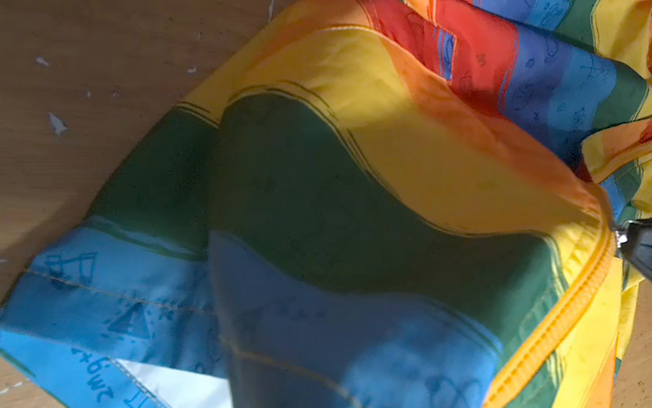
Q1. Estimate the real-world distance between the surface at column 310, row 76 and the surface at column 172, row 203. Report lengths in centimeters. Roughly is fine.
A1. 7cm

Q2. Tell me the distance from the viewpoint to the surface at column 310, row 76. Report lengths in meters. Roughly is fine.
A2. 0.16m

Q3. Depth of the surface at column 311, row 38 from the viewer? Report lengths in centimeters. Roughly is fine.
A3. 17cm

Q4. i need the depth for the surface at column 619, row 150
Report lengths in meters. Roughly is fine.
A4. 0.32m

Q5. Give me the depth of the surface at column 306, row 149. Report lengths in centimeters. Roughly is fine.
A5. 14cm

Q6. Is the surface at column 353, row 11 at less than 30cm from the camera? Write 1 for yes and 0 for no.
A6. 1

